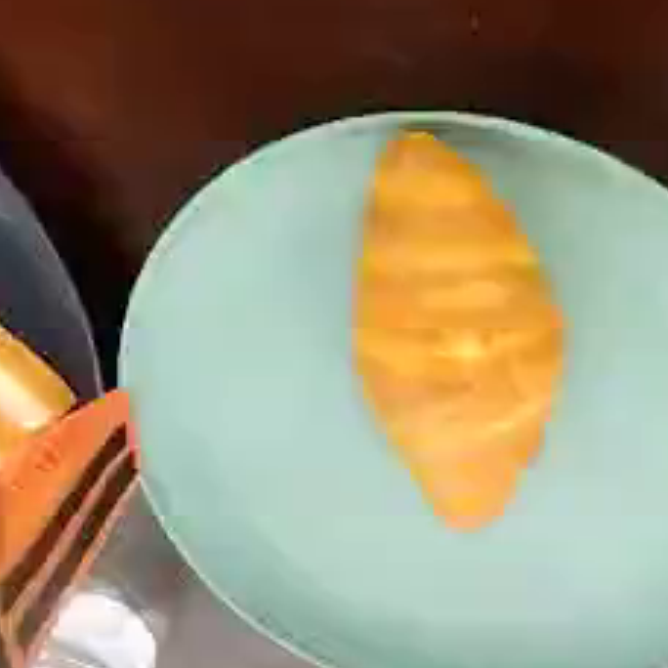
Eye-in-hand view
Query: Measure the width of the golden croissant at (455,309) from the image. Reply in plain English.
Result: Something like 6.2cm.
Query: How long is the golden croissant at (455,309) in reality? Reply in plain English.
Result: It comes to about 12.1cm.
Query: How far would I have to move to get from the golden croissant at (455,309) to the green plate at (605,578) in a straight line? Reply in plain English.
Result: They're about 14.3cm apart.
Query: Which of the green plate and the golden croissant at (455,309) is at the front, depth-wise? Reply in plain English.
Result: The golden croissant, I think.
